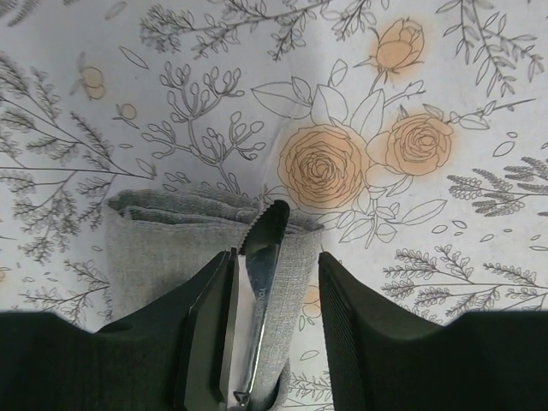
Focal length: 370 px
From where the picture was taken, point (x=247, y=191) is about 17 centimetres away.
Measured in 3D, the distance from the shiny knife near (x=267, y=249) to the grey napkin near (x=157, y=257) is 6 centimetres.
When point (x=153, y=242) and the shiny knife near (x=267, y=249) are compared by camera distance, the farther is point (x=153, y=242).
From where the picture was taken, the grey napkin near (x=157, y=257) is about 17 centimetres away.
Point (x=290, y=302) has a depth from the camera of 17 centimetres.
